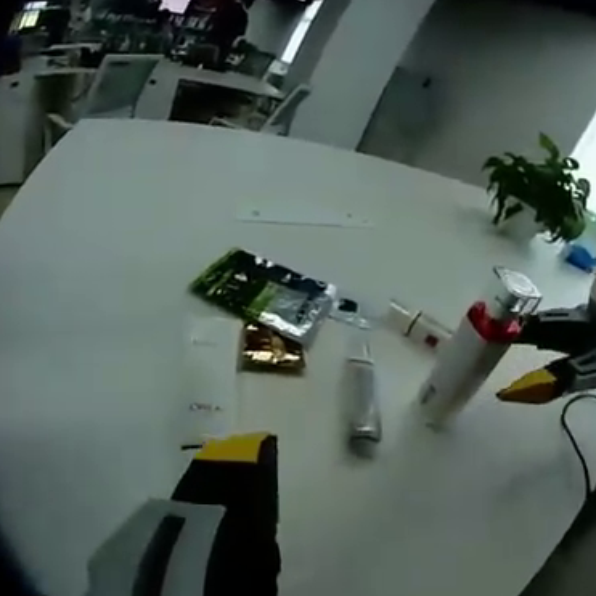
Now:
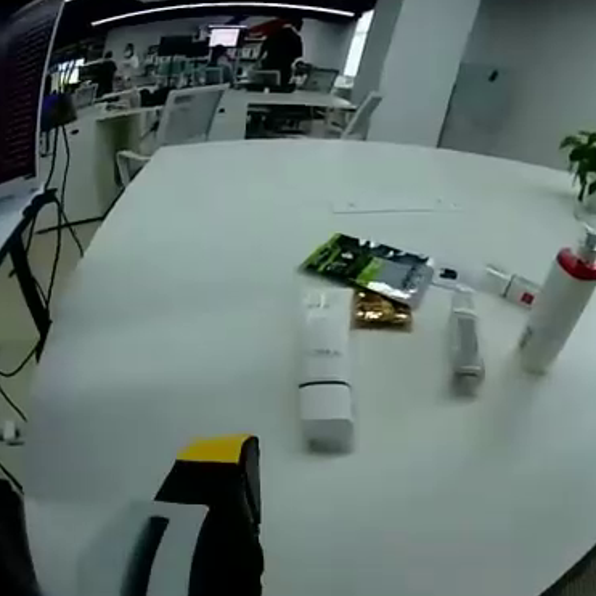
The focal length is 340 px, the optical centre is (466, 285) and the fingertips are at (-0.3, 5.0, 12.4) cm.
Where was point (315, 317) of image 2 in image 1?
[199, 356]
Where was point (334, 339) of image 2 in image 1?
[217, 386]
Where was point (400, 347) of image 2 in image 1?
[291, 397]
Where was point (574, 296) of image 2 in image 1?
[483, 357]
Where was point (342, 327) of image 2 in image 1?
[227, 370]
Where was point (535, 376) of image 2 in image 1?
[436, 433]
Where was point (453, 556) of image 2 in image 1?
out of view
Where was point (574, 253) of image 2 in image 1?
[488, 310]
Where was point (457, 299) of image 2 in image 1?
[355, 340]
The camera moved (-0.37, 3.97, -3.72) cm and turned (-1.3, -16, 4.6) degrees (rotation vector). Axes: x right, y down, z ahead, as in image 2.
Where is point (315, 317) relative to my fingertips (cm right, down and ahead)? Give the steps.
In image 1: (199, 356)
Lens distortion: too large to triangulate
Depth ≈ 30.8 cm
Right of the camera ≈ -14.7 cm
Down from the camera ≈ 3.1 cm
Offset = (right, down, depth) - fingertips = (-14.7, 3.1, 30.8) - (-0.3, 5.0, 12.4) = (-14.4, -1.9, 18.4) cm
Between the fingers? no
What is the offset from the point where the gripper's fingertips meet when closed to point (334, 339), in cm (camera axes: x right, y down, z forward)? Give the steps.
In image 1: (217, 386)
Lens distortion: too large to triangulate
Depth ≈ 27.6 cm
Right of the camera ≈ -11.3 cm
Down from the camera ≈ 4.7 cm
Offset = (right, down, depth) - fingertips = (-11.3, 4.7, 27.6) - (-0.3, 5.0, 12.4) = (-11.0, -0.3, 15.2) cm
Between the fingers? no
